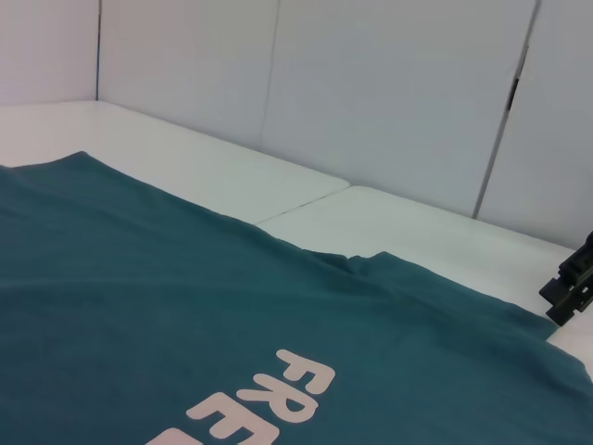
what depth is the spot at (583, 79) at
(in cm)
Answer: Depth: 72.4 cm.
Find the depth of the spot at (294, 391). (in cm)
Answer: Roughly 38.5 cm.
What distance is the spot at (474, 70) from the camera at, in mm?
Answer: 787 mm or so.
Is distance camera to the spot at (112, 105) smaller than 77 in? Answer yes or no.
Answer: yes
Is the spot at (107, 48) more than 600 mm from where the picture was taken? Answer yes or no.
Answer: yes
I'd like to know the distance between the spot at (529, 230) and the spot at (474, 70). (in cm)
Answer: About 23.5 cm.
